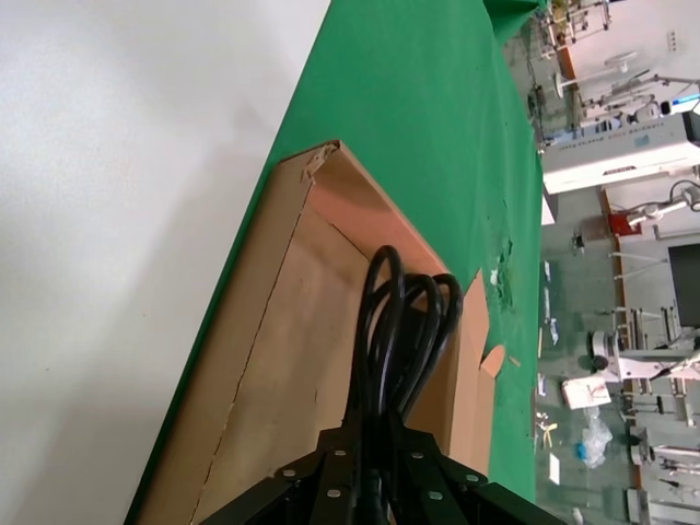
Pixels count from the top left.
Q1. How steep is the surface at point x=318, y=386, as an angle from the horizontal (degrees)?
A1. 1°.

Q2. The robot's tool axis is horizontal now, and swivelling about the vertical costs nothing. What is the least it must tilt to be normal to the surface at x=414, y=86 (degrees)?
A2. 90°.

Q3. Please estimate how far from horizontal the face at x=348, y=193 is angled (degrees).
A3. 87°.

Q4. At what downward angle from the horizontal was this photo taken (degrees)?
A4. 36°.

